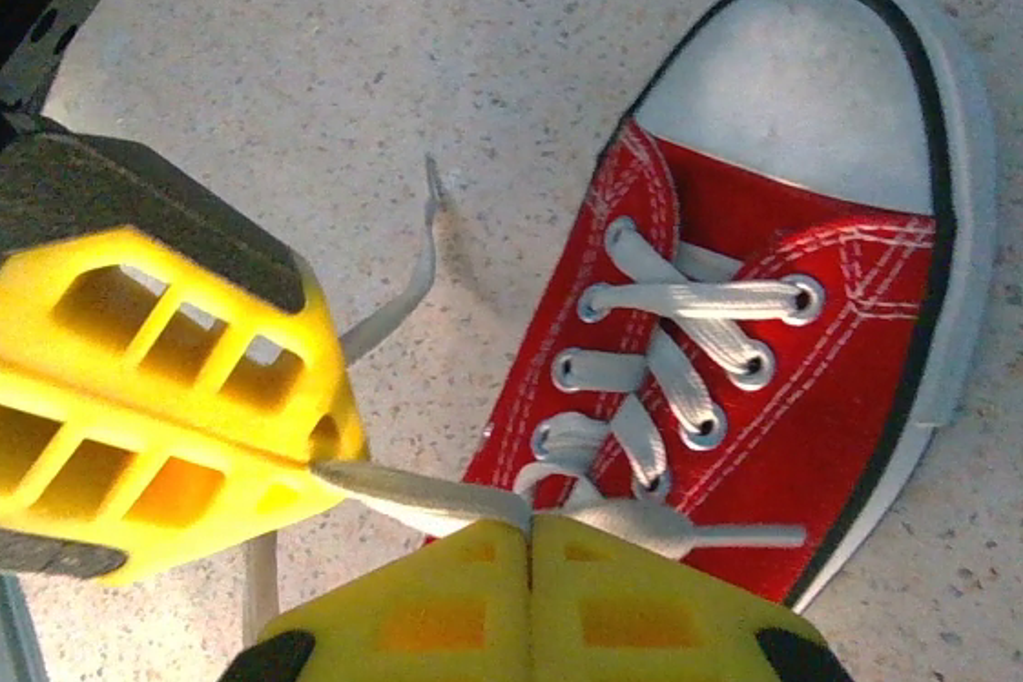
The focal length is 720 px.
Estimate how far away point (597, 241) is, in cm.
16.7
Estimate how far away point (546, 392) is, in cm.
15.7
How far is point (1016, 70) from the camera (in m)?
0.161
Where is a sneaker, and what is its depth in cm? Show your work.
Position in the image: (748, 345)
Opposite edges: (587, 193), (971, 356)
Size in the image = sqrt((971 - 587)**2 + (356 - 193)**2) = 417 px
Actual size ~ 8.7 cm
Depth = focal length * actual size / size in the image = 720 * 8.7 / 417 = 15.0 cm
